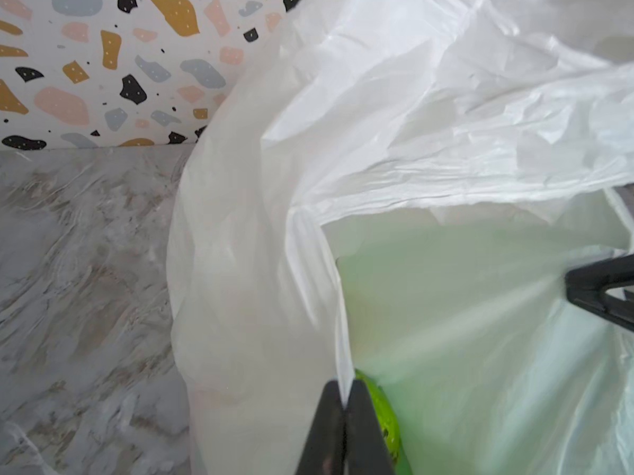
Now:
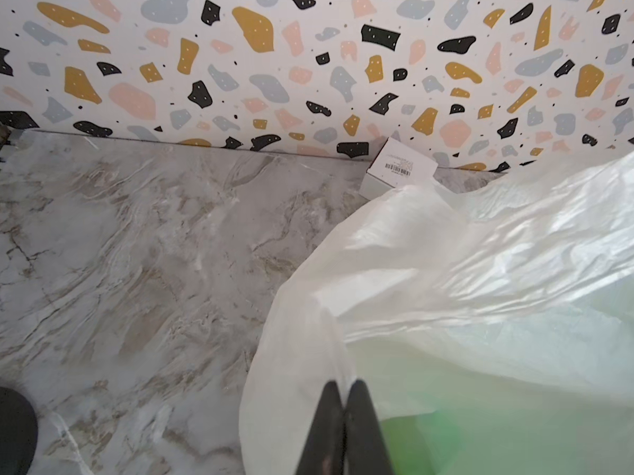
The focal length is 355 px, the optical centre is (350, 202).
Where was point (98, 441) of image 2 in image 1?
[60, 441]
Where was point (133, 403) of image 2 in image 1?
[95, 397]
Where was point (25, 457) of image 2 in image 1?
out of view
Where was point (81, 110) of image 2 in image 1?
[7, 123]
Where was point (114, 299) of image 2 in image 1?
[63, 302]
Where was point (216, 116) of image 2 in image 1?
[154, 111]
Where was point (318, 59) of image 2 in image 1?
[246, 36]
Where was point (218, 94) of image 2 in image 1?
[151, 87]
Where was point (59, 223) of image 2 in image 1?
out of view
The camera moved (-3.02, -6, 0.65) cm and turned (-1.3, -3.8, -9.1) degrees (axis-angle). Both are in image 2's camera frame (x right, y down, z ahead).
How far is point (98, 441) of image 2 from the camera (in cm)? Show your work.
In image 1: (60, 441)
Lens distortion: small, but non-square pixels can throw off triangulation
Depth by eye ≈ 33.6 cm
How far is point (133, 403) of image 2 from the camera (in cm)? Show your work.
In image 1: (95, 397)
Lens distortion: small, but non-square pixels can throw off triangulation
Depth by eye ≈ 35.7 cm
